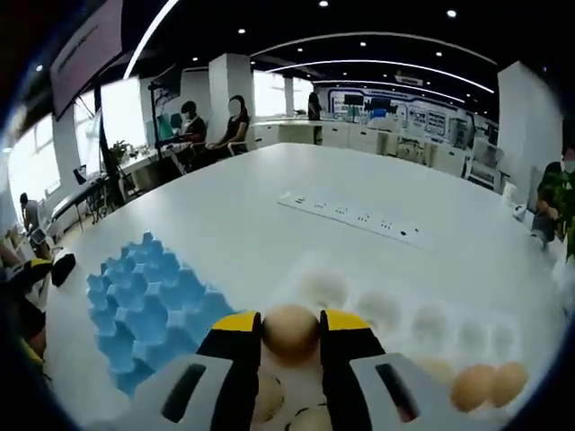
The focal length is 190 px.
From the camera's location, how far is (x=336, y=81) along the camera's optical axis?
543.7 centimetres

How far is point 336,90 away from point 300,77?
143.2 cm

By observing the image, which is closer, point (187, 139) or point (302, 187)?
point (302, 187)

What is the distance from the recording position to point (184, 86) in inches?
131.32

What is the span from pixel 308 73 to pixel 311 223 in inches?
285.97

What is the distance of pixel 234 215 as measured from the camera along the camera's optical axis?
34.4cm

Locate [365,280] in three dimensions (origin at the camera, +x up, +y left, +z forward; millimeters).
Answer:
(-56, -72, 168)

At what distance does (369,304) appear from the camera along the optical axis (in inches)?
5.60

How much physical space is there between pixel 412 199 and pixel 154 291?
504mm

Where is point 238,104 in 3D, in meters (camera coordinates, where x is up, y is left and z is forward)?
(1.559, 0.686, 2.077)

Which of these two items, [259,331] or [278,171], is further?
[278,171]

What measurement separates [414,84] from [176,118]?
7203mm

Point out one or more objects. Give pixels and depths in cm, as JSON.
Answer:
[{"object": "egg tray", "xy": [144, 310], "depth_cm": 13.0}, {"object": "white tray", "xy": [377, 310], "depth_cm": 13.6}, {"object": "power strip", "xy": [350, 217], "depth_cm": 32.2}]

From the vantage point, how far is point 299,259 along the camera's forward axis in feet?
0.786

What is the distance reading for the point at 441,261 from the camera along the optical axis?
0.210 meters

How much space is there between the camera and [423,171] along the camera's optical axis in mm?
601

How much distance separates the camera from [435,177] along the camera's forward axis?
0.551m

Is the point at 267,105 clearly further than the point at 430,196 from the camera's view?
Yes
